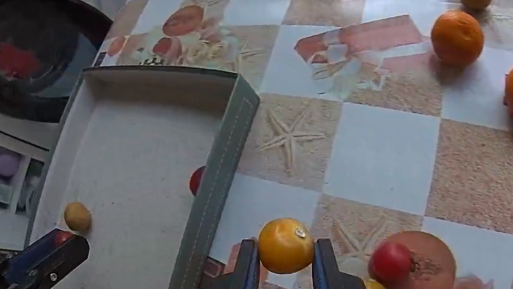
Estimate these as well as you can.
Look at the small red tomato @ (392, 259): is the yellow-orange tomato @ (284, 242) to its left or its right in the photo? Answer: left
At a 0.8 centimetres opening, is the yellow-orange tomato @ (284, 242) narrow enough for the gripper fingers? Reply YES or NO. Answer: NO
